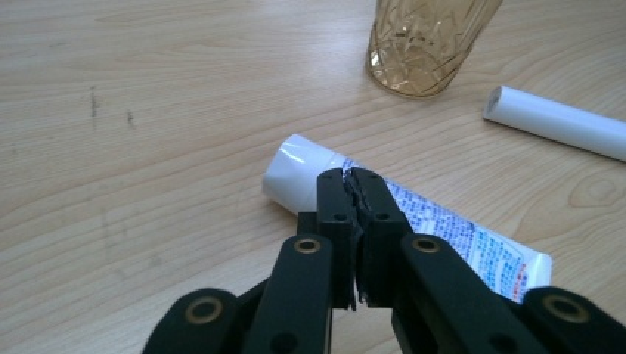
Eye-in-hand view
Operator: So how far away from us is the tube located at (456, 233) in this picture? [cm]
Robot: ~15.5cm.
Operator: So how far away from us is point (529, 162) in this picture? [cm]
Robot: ~22.1cm.
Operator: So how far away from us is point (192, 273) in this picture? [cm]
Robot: ~15.8cm.
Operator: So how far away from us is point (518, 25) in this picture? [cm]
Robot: ~32.3cm.
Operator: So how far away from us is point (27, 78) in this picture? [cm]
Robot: ~21.6cm.
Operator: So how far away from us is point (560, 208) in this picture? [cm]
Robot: ~20.3cm.
